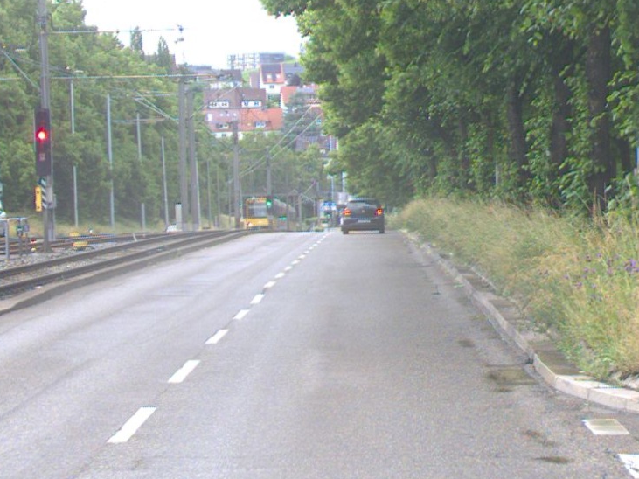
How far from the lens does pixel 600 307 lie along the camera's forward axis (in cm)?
2778

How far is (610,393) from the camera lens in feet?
73.9

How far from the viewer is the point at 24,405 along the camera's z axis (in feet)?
73.0

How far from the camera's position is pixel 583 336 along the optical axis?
91.1 ft

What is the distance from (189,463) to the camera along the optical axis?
58.2ft

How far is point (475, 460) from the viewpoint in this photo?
18108mm
